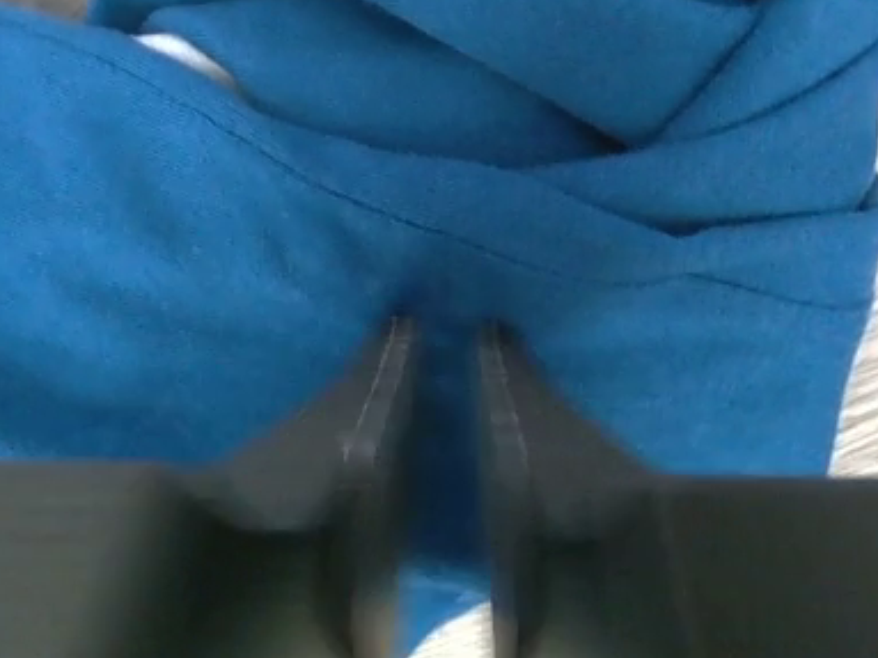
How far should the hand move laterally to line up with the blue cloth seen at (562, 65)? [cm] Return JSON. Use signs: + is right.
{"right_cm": 1.8}
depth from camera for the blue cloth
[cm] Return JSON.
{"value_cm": 12.9}
